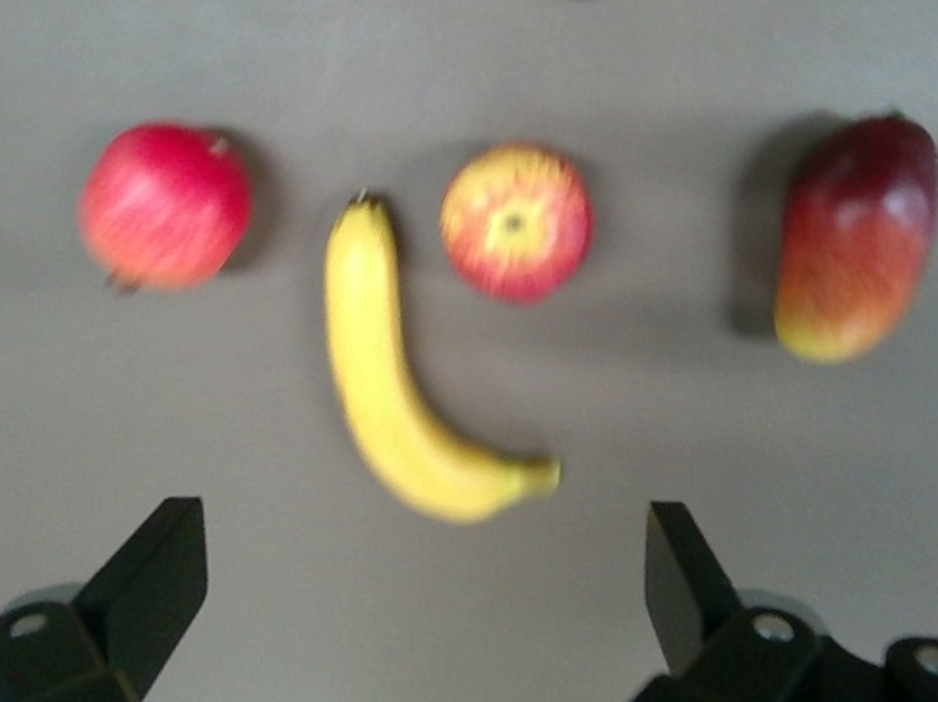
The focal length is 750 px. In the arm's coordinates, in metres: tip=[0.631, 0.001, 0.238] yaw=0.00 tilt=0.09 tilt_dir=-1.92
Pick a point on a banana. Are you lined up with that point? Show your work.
Banana: pixel (441, 472)
Spot straight below the gripper: (468, 292)
Gap right in the image ≈ -0.014 m
Gap up in the image ≈ -0.091 m
Image right, in the arm's axes = (cos(yaw), sin(yaw)) = (cos(0.00), sin(0.00)) = (1.000, 0.000)
Image up, in the arm's axes = (-sin(yaw), cos(yaw)) = (0.000, 1.000)
Move = gap right × image right + gap up × image up = -0.014 × (1.000, 0.000) + (-0.091) × (0.000, 1.000) = (-0.014, -0.091) m
Target = tip + move = (0.631, 0.001) + (-0.014, -0.091) = (0.617, -0.090) m
Distance to move = √((-0.014)² + (-0.091)²) = 0.092 m
Lined up (within 0.02 m)? 0.092 ≥ 0.02, so no
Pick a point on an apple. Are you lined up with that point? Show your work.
Apple: pixel (515, 211)
Spot straight below the gripper: (468, 292)
Gap right in the image ≈ 0.024 m
Gap up in the image ≈ 0.051 m
Image right, in the arm's axes = (cos(yaw), sin(yaw)) = (cos(0.00), sin(0.00)) = (1.000, 0.000)
Image up, in the arm's axes = (-sin(yaw), cos(yaw)) = (0.000, 1.000)
Move = gap right × image right + gap up × image up = 0.024 × (1.000, 0.000) + 0.051 × (0.000, 1.000) = (0.024, 0.051) m
Target = tip + move = (0.631, 0.001) + (0.024, 0.051) = (0.655, 0.052) m
Distance to move = √(0.024² + 0.051²) = 0.056 m
Lined up (within 0.02 m)? 0.056 ≥ 0.02, so no
